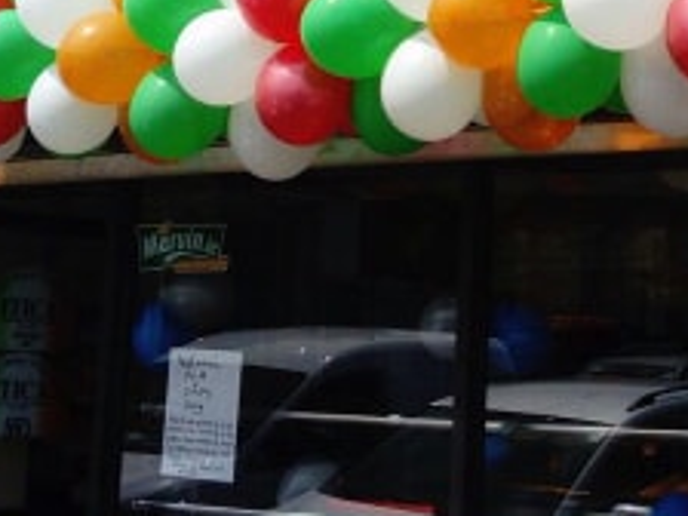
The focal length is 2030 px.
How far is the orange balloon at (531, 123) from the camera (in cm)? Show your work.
Opposite edges: (484, 74), (564, 142)
True span ≈ 27.2 cm
Apparent span = √((564 - 484)² + (142 - 74)²) = 105 px
Depth = focal length × true span / apparent span = 2030 × 27.2 / 105 = 525.9 cm
